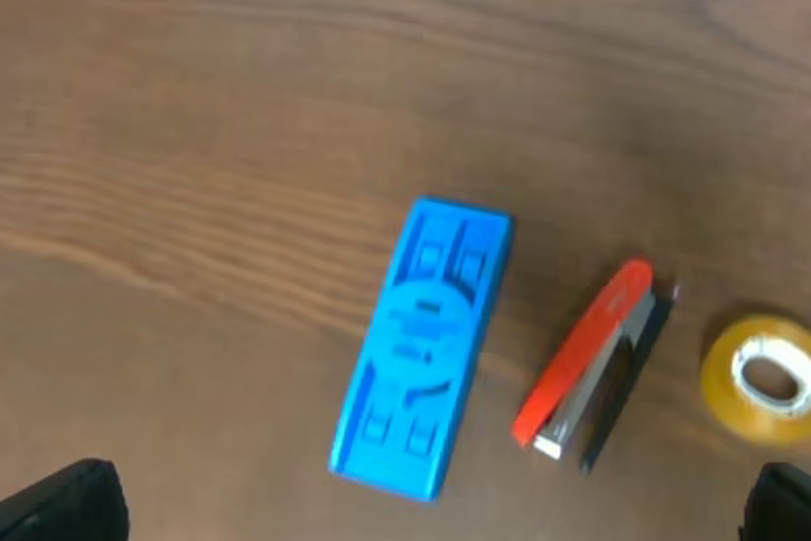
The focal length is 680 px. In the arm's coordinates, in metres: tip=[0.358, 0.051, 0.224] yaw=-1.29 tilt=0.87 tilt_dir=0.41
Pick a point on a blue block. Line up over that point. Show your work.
Blue block: pixel (411, 382)
Going straight down, the gripper lands at: (499, 537)
Error right in the image ≈ -0.037 m
Error up in the image ≈ 0.067 m
Image right, in the arm's axes = (cos(yaw), sin(yaw)) = (cos(-1.29), sin(-1.29)) = (0.277, -0.961)
Image up, in the arm's axes = (-sin(yaw), cos(yaw)) = (0.961, 0.277)
Move = error right · image right + error up · image up = -0.037 · (0.277, -0.961) + 0.067 · (0.961, 0.277) = (0.054, 0.054) m
New position = tip + move = (0.358, 0.051) + (0.054, 0.054) = (0.412, 0.105) m
Distance to move = √(0.054² + 0.054²) = 0.076 m
Already lined up (within 0.02 m)? 0.076 ≥ 0.02, so no
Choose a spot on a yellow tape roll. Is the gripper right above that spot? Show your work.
Yellow tape roll: pixel (770, 419)
Going straight down, the gripper lands at: (499, 537)
Error right in the image ≈ 0.120 m
Error up in the image ≈ 0.047 m
Image right, in the arm's axes = (cos(yaw), sin(yaw)) = (cos(-1.29), sin(-1.29)) = (0.277, -0.961)
Image up, in the arm's axes = (-sin(yaw), cos(yaw)) = (0.961, 0.277)
Move = error right · image right + error up · image up = 0.120 · (0.277, -0.961) + 0.047 · (0.961, 0.277) = (0.078, -0.102) m
New position = tip + move = (0.358, 0.051) + (0.078, -0.102) = (0.436, -0.051) m
Distance to move = √(0.078² + (-0.102)²) = 0.128 m
Lined up (within 0.02 m)? 0.128 ≥ 0.02, so no
